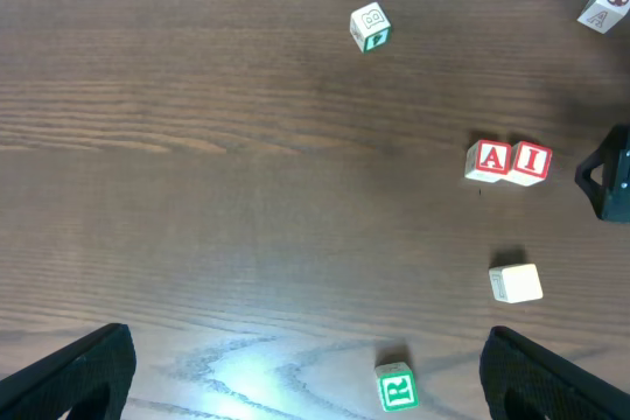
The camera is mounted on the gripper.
The block at (515, 279) — how far ahead of the fingertips along the approach axis? (Unit: millimeters) Use a full sentence.
Along the tool axis, the block at (515, 279) sits beyond the tool tip by 198 mm.
The cube at (489, 155) closer than 160 mm to the fingertips? Write 1 for yes and 0 for no.
0
how much to nudge the hand left or right for the block at (515, 279)
(Unit: millimeters) Use a full sentence.
Relative to the jaws, the side-to-side position of the block at (515, 279) is 184 mm to the right.
